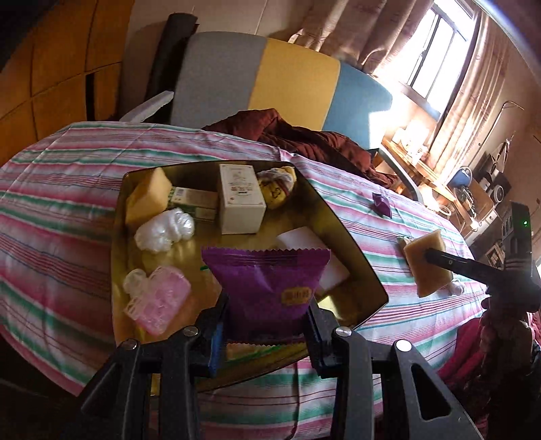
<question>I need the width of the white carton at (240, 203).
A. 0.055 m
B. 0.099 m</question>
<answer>A.</answer>
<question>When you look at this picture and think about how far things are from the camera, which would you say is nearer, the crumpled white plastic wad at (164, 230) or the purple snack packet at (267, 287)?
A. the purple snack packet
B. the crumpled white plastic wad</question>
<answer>A.</answer>
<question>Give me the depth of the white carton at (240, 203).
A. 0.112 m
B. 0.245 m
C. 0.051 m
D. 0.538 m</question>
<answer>B.</answer>
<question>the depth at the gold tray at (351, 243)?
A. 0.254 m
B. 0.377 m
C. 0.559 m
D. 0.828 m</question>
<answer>A.</answer>
